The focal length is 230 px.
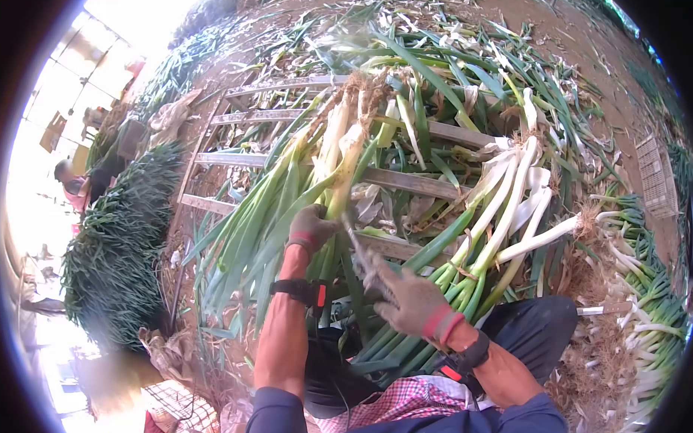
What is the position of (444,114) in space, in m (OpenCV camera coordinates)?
(0.320, -0.346, 0.661)

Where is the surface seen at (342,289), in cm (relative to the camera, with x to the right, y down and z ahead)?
(-1.1, 18.1, 54.9)

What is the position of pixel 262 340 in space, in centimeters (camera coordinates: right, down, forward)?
(-12.5, 17.7, 28.3)

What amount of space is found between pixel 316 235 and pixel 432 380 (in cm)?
35.8

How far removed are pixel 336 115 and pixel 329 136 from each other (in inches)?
2.61

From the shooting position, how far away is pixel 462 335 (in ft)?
0.843

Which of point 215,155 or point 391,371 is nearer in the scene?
point 391,371

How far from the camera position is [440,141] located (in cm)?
78.1

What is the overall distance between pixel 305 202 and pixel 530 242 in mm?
507

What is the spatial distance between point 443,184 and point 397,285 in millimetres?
309

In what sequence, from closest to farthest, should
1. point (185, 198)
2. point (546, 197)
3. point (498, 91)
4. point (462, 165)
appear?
point (546, 197)
point (498, 91)
point (462, 165)
point (185, 198)

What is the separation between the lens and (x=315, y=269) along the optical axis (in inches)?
18.72

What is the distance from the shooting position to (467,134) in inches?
20.78

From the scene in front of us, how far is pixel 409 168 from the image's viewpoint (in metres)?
0.726

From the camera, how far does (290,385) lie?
24.7 cm

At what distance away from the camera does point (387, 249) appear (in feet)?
1.735

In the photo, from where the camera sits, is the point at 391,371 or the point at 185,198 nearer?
the point at 391,371

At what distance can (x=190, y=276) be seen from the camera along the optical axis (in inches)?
43.58

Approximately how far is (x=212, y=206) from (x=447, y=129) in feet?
2.558

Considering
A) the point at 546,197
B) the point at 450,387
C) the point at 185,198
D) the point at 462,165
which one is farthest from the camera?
the point at 185,198

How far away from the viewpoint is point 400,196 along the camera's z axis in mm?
714

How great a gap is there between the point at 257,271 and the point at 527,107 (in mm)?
875

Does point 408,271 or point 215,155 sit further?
point 215,155
